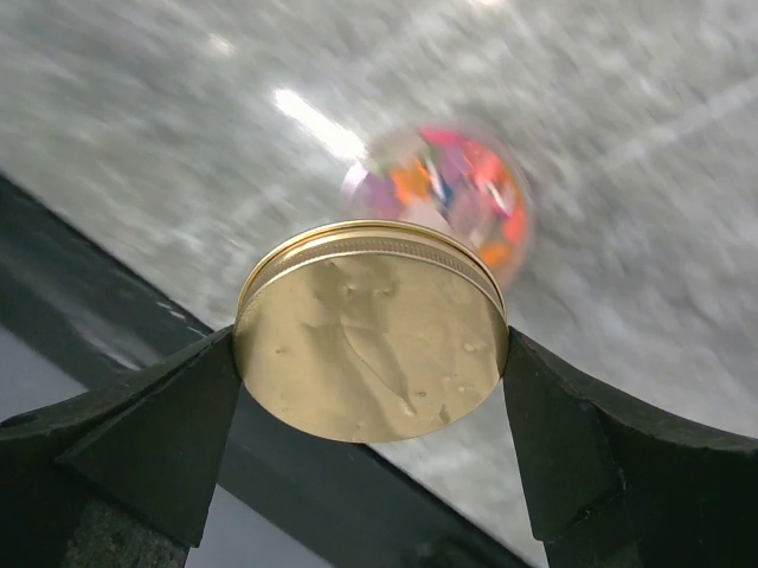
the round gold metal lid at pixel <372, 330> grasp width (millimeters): 77
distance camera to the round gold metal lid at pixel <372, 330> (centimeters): 13
